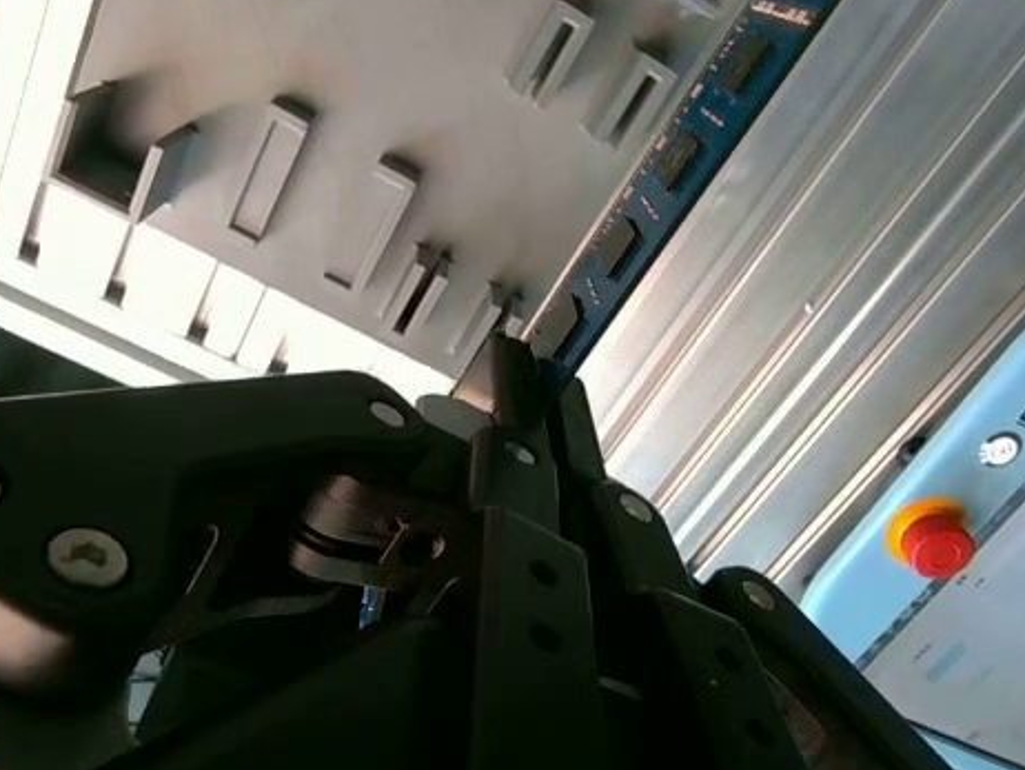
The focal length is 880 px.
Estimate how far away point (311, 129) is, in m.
0.351
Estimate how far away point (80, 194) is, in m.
0.327
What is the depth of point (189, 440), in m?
0.094
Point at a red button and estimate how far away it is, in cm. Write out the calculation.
Pixel: (937, 546)
Edge pixels: (908, 561), (967, 531)
Apparent size = √((967 - 908)² + (561 - 531)²) = 66 px
True size ≈ 2.8 cm
Distance = focal length × true size / apparent size = 880 × 2.8 / 66 = 37.3 cm
